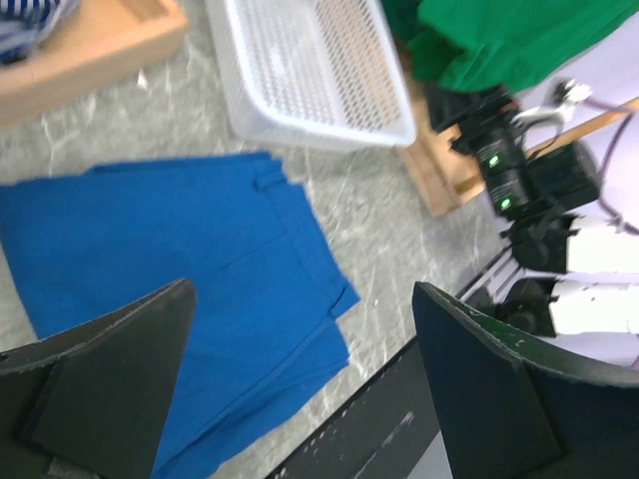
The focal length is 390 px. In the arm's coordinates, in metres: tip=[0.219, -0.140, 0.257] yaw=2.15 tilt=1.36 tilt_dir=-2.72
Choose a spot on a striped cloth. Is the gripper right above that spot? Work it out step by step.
Striped cloth: at (27, 20)
Going straight down, the gripper lands at: (134, 356)
Offset right in the picture ≈ -0.147 m
Offset up in the picture ≈ 0.257 m
Picture right, in the arm's axes = (cos(yaw), sin(yaw)) = (cos(2.15), sin(2.15)) = (-0.547, 0.837)
Picture up, in the arm's axes = (-sin(yaw), cos(yaw)) = (-0.837, -0.547)
Move = offset right × picture right + offset up × picture up = -0.147 × (-0.547, 0.837) + 0.257 × (-0.837, -0.547) = (-0.135, -0.264) m
Goal = tip + move = (0.219, -0.140) + (-0.135, -0.264) = (0.084, -0.404) m
Length of the move = √((-0.135)² + (-0.264)²) = 0.297 m
Lined up (within 0.02 m)? 0.297 ≥ 0.02, so no
